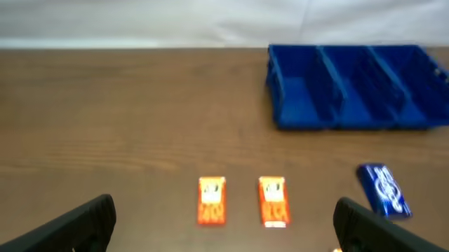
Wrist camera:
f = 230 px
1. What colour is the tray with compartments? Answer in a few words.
Dark blue
2. side-to-side offset of the orange wrappers located at column 212, row 200 from fingertips
Tell me briefly.
Roughly 2.0 centimeters to the left.
3. Would a 22 centimeters advance of the TCP along its approach vector fall short of the orange wrappers located at column 212, row 200?
no
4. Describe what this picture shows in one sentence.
A gripper's two dark fingers reach over a brown wooden table with small orange and blue packets on it and a divided blue tray at the back.
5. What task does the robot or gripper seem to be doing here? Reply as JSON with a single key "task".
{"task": "picking up small packaged items from the table, probably to sort them into the tray"}
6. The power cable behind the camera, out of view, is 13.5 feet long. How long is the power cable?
The power cable is 13.5 feet long.
